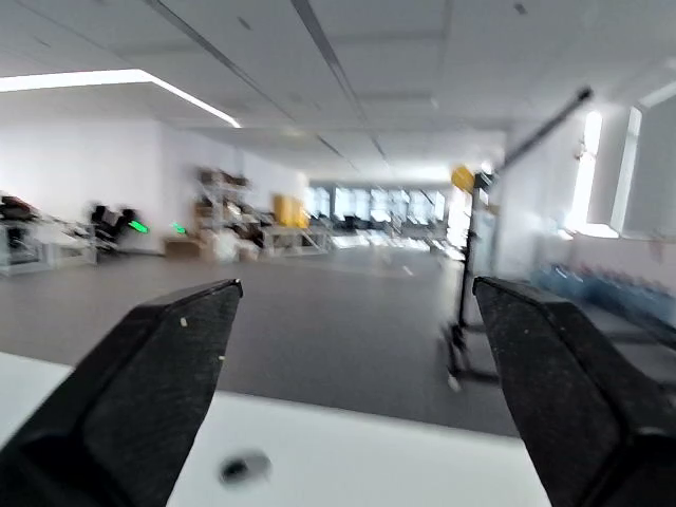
- depth at pixel <331, 419>: 18 inches
- distance from pixel <331, 419> to pixel <531, 338>: 17 inches
- straight-line distance pixel <193, 310> to pixel <265, 483>: 14 inches
- Distance (pixel <182, 404>, pixel <482, 305>): 3 inches
